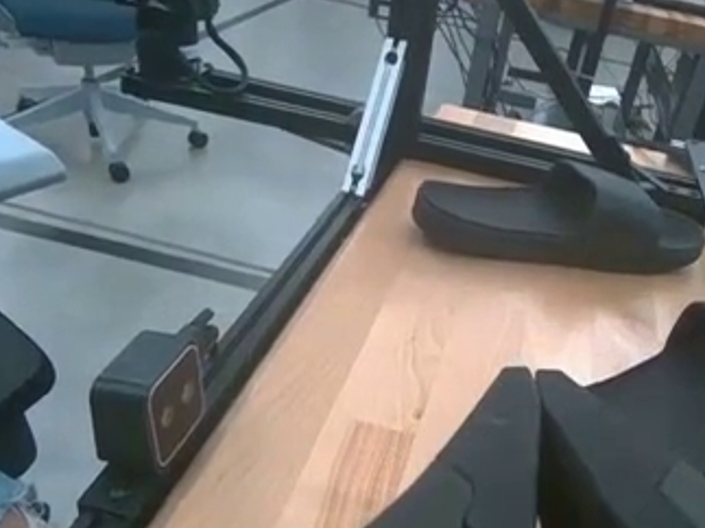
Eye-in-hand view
Tell me how far into the scene the shelved black slide at pixel (581, 221) sits, measured from the camera. [meters] Round it. Leave out the unit.
0.54

Report the longest visible dimension of the shelved black slide at pixel (581, 221). [meters] Round it. Leave out the unit.
0.24

